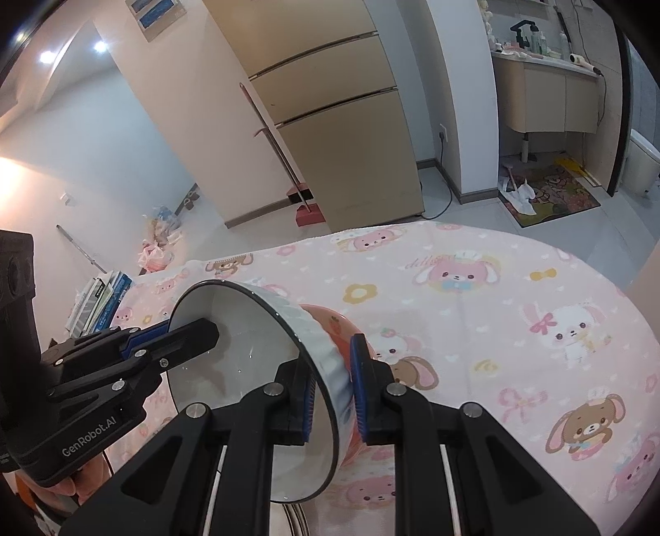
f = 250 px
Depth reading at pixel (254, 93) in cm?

It's 96.5 cm away.

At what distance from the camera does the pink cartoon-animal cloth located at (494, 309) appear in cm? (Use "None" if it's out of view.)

I'd say 19.2 cm.

